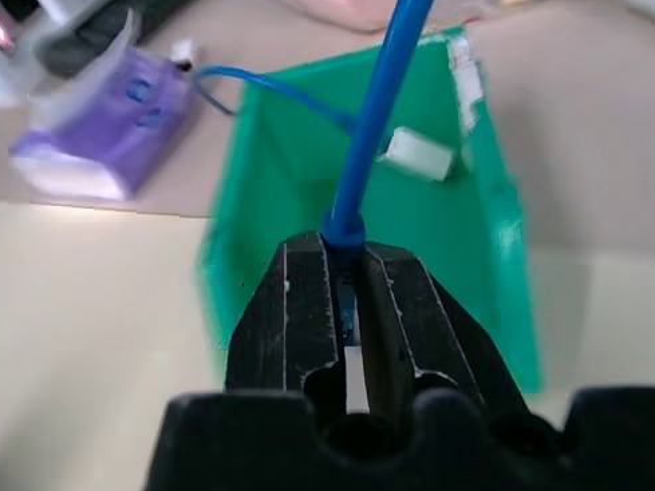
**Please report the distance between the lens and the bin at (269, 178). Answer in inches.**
10.5 in

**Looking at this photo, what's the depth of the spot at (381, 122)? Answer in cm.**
7.8 cm

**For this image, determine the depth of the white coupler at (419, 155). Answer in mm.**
271 mm

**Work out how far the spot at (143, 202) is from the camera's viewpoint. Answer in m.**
0.384 m

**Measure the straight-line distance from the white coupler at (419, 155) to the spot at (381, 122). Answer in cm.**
19.9 cm

